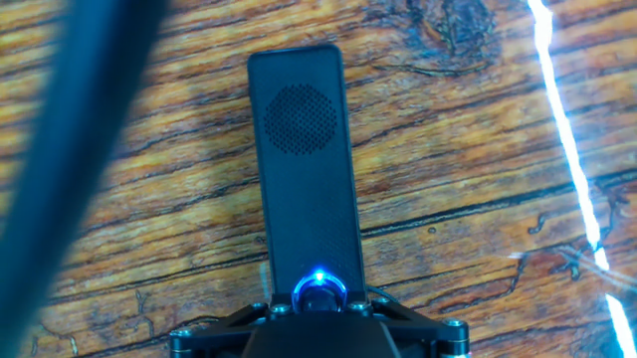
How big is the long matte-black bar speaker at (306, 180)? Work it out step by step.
Actual size ≈ 13.9 cm
Opposite edges: (293, 49), (315, 271)
Size in pixels = √((315 - 293)² + (271 - 49)²) = 223 px
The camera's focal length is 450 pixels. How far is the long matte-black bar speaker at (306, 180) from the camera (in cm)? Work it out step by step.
Distance = focal length · actual size / size in pixels = 450 · 13.9 / 223 = 28.0 cm
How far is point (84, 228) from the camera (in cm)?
33.0
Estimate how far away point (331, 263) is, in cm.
28.5
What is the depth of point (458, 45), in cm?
34.1
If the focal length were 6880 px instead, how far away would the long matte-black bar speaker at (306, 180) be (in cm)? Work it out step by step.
Distance = focal length · actual size / size in pixels = 6880 · 13.9 / 223 = 428.8 cm
